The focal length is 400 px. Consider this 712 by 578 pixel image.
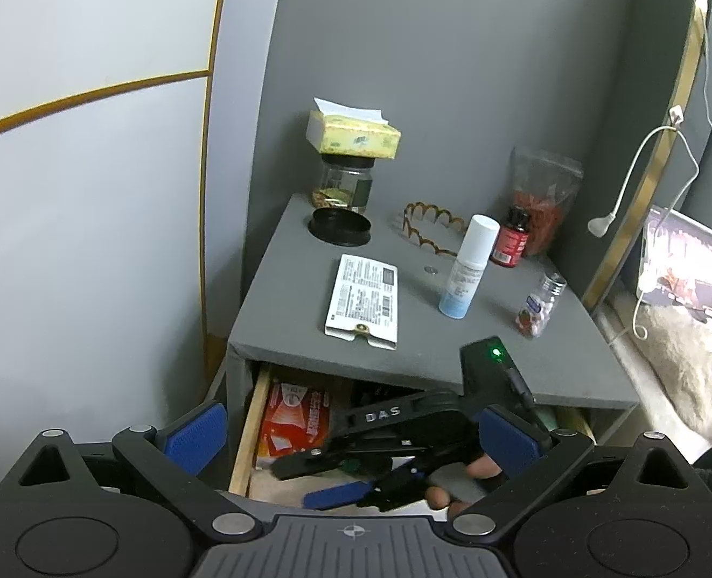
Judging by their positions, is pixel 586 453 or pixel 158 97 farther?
pixel 158 97

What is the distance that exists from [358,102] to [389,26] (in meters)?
0.142

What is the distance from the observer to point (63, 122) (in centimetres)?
20.6

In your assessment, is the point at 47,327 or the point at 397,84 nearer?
the point at 47,327

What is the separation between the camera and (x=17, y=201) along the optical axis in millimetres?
181

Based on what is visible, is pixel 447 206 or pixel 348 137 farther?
pixel 447 206

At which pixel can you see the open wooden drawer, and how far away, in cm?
[246,436], 38.3 cm

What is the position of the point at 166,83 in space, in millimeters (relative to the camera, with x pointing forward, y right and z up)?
(335, -184, 209)

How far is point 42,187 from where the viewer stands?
0.665 ft

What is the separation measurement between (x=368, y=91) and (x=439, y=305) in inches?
14.87

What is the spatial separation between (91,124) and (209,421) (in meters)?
0.255

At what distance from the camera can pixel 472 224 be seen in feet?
1.380

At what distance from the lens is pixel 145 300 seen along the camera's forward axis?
1.366ft

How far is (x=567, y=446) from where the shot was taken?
82 millimetres

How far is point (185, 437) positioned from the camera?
0.340 ft

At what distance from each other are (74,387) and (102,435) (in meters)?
0.088

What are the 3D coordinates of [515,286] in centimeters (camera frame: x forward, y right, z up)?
(58.0, 24.1, 0.8)

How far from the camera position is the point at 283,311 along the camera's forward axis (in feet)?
1.336
